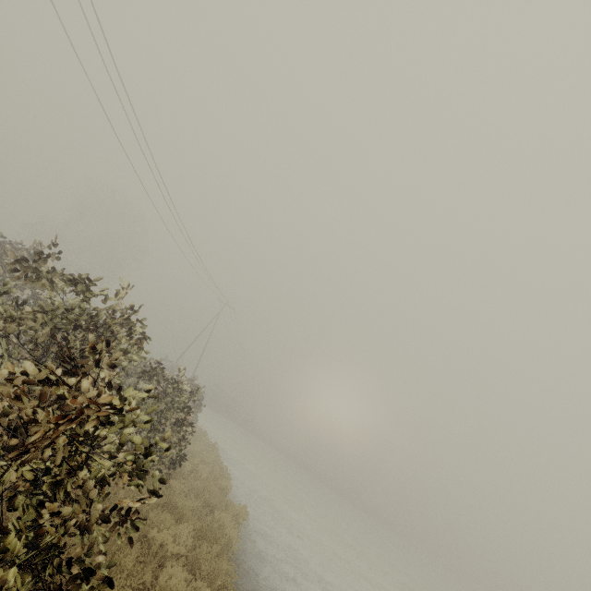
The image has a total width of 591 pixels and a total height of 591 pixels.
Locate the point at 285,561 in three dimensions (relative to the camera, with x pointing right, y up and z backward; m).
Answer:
(-0.34, -9.24, -10.25)

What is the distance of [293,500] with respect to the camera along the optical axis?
22281 millimetres

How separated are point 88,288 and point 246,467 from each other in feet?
68.2

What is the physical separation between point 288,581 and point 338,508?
32701 millimetres

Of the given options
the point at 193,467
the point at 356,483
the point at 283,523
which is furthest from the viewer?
the point at 356,483

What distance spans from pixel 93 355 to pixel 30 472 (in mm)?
1073

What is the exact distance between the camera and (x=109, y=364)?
3.15m

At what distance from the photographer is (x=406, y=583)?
2219 centimetres

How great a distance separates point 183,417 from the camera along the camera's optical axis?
8.51 meters

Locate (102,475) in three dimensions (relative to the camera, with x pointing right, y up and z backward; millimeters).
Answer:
(-1774, -1655, -2723)

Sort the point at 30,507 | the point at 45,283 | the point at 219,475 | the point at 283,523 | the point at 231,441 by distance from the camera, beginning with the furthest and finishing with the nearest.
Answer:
the point at 231,441 → the point at 283,523 → the point at 219,475 → the point at 45,283 → the point at 30,507

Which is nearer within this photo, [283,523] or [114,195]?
[283,523]

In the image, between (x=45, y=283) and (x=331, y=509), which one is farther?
(x=331, y=509)

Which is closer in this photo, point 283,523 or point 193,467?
point 193,467

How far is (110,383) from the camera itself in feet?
10.3

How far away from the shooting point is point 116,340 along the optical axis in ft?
19.3

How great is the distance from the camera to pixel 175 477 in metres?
9.43
